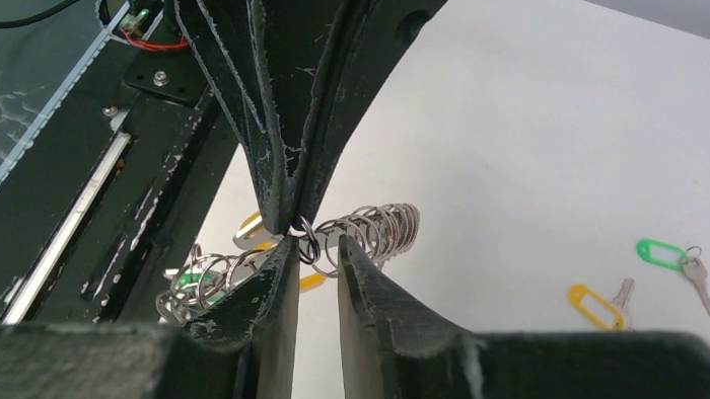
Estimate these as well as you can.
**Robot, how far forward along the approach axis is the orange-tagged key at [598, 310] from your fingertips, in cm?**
7 cm.

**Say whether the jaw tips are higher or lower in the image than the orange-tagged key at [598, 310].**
Higher.

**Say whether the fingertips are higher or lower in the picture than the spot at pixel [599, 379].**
Higher.

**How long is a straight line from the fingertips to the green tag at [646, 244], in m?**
0.39 m.

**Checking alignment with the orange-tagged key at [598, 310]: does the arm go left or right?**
Right.

